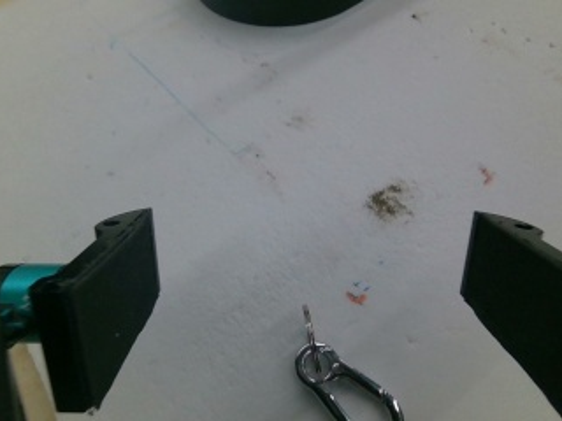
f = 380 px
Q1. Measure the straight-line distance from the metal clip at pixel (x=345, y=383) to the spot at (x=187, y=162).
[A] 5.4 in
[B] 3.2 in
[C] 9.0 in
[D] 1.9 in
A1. [A]

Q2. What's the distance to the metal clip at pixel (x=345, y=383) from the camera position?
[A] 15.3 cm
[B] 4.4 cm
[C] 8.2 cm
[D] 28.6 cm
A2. [A]

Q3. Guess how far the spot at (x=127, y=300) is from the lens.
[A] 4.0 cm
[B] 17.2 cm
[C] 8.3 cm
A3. [C]

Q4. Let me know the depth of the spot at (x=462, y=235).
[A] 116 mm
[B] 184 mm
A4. [B]

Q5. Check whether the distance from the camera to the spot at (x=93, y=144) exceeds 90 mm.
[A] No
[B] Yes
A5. [B]

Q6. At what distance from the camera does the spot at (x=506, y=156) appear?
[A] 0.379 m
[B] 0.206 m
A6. [B]

